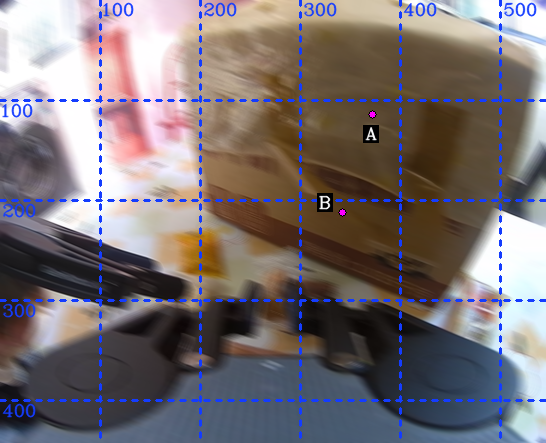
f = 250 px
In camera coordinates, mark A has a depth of 13.7 centimetres.
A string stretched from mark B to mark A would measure 8.2 centimetres.
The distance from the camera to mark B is 19.5 centimetres.
